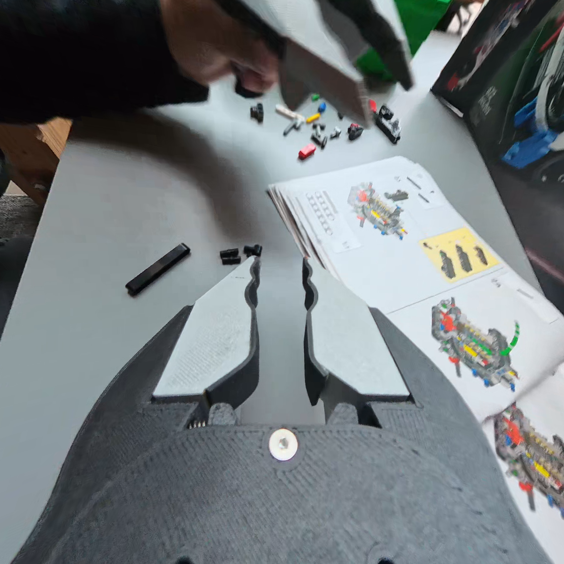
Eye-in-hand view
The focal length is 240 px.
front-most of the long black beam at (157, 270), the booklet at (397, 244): the long black beam
